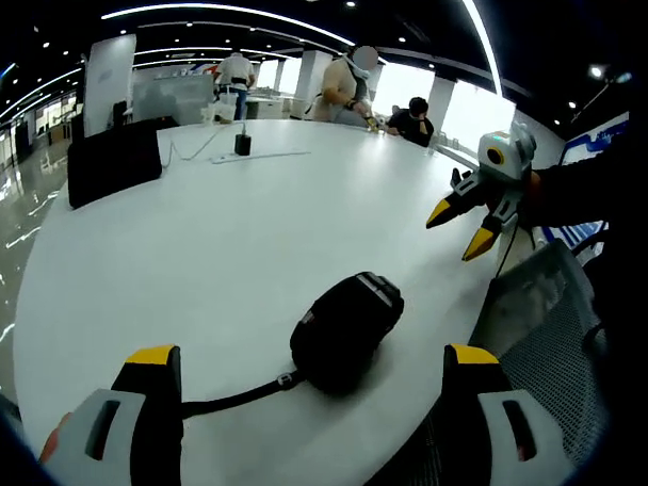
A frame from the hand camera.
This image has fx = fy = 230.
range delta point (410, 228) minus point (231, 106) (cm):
-42
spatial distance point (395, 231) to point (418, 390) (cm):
28
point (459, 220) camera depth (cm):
53
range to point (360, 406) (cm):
15
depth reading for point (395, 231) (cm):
39
